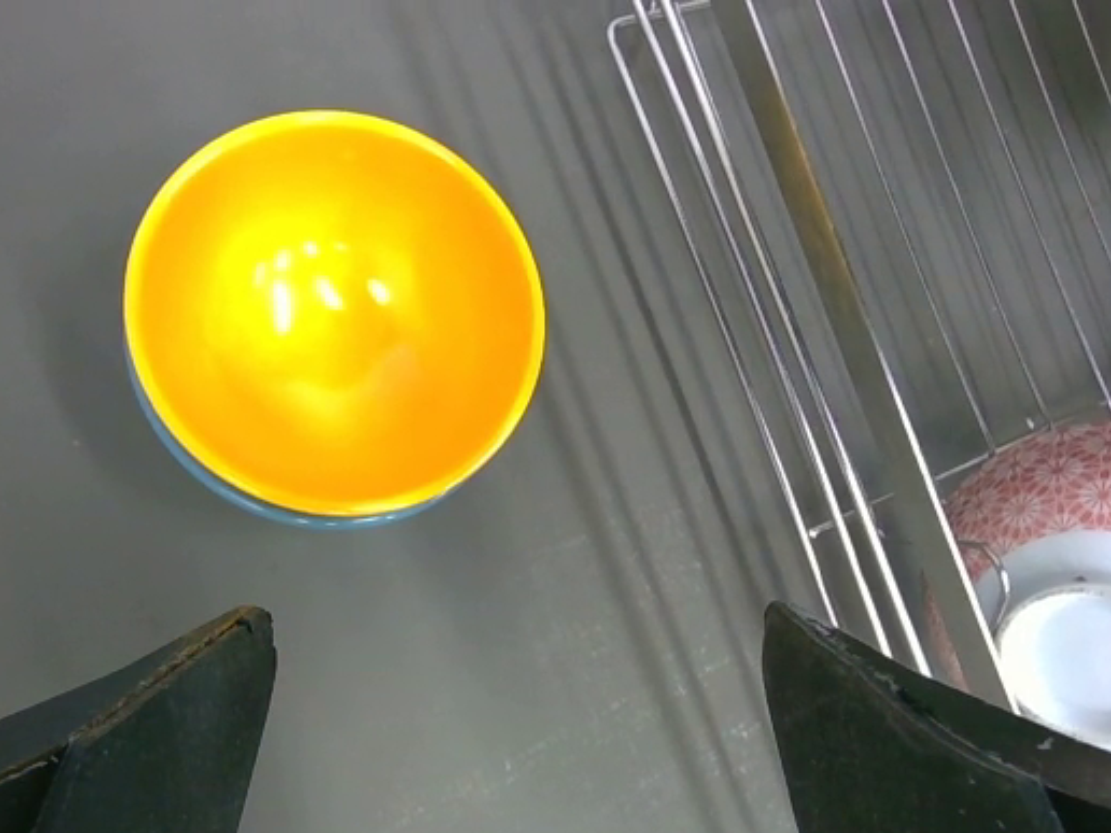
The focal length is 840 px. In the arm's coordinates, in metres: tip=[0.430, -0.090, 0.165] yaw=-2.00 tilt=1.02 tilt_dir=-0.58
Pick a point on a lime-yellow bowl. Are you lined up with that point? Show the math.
Lime-yellow bowl: pixel (336, 306)
Spot straight below the gripper: (423, 629)
Error right in the image ≈ -0.032 m
Error up in the image ≈ 0.102 m
Image right, in the arm's axes = (cos(yaw), sin(yaw)) = (cos(-2.00), sin(-2.00)) = (-0.416, -0.909)
Image up, in the arm's axes = (-sin(yaw), cos(yaw)) = (0.909, -0.416)
Move = error right * image right + error up * image up = -0.032 * (-0.416, -0.909) + 0.102 * (0.909, -0.416) = (0.106, -0.013) m
New position = tip + move = (0.430, -0.090) + (0.106, -0.013) = (0.536, -0.103) m
Distance to move = sqrt(0.106^2 + (-0.013)^2) = 0.107 m
Lined up (within 0.02 m)? 0.107 >= 0.02, so no
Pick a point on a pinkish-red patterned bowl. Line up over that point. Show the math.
Pinkish-red patterned bowl: pixel (1088, 474)
Spot straight below the gripper: (423, 629)
Error right in the image ≈ 0.183 m
Error up in the image ≈ 0.044 m
Image right, in the arm's axes = (cos(yaw), sin(yaw)) = (cos(-2.00), sin(-2.00)) = (-0.416, -0.909)
Image up, in the arm's axes = (-sin(yaw), cos(yaw)) = (0.909, -0.416)
Move = error right * image right + error up * image up = 0.183 * (-0.416, -0.909) + 0.044 * (0.909, -0.416) = (-0.036, -0.185) m
New position = tip + move = (0.430, -0.090) + (-0.036, -0.185) = (0.394, -0.275) m
Distance to move = sqrt((-0.036)^2 + (-0.185)^2) = 0.188 m
Already lined up (within 0.02 m)? 0.188 >= 0.02, so no
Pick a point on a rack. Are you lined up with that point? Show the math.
Rack: pixel (924, 194)
Spot straight below the gripper: (423, 629)
Error right in the image ≈ 0.206 m
Error up in the image ≈ 0.179 m
Image right, in the arm's axes = (cos(yaw), sin(yaw)) = (cos(-2.00), sin(-2.00)) = (-0.416, -0.909)
Image up, in the arm's axes = (-sin(yaw), cos(yaw)) = (0.909, -0.416)
Move = error right * image right + error up * image up = 0.206 * (-0.416, -0.909) + 0.179 * (0.909, -0.416) = (0.077, -0.262) m
New position = tip + move = (0.430, -0.090) + (0.077, -0.262) = (0.507, -0.352) m
Distance to move = sqrt(0.077^2 + (-0.262)^2) = 0.273 m
Lined up (within 0.02 m)? 0.273 >= 0.02, so no
